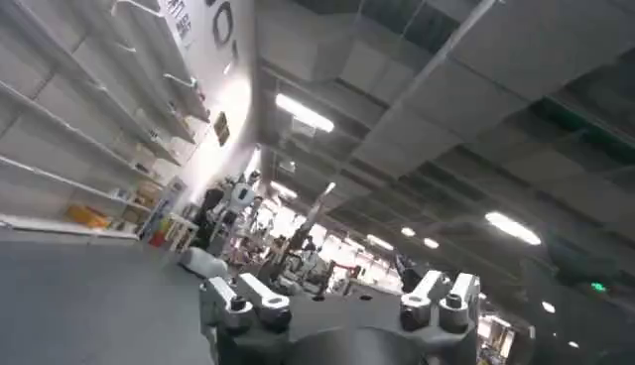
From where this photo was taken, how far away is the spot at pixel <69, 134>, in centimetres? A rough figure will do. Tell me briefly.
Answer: In camera coordinates, the spot at pixel <69, 134> has a depth of 237 centimetres.
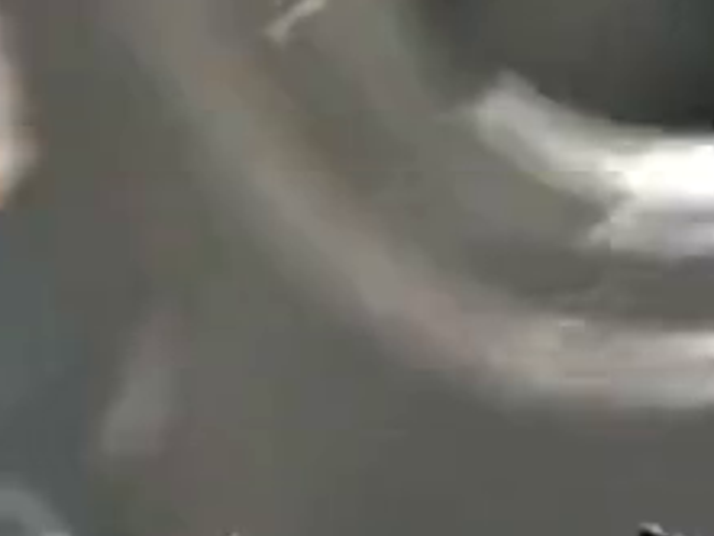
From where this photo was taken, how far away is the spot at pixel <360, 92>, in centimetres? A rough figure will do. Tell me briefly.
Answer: In camera coordinates, the spot at pixel <360, 92> has a depth of 43 centimetres.
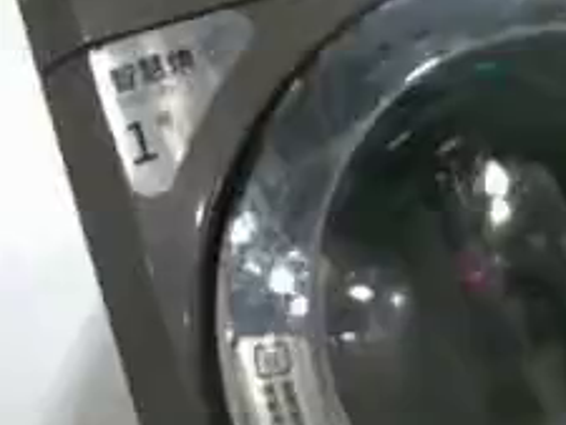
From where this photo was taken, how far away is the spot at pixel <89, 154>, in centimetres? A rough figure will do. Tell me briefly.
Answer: In camera coordinates, the spot at pixel <89, 154> has a depth of 68 centimetres.
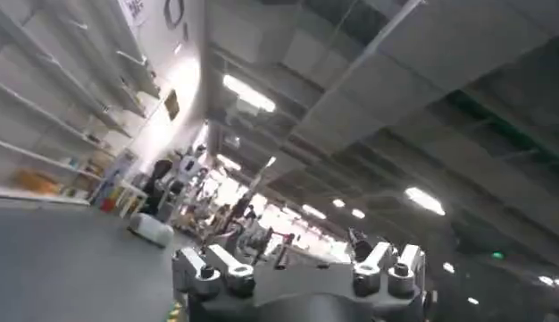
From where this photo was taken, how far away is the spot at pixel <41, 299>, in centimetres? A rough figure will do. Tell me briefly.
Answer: In camera coordinates, the spot at pixel <41, 299> has a depth of 139 centimetres.
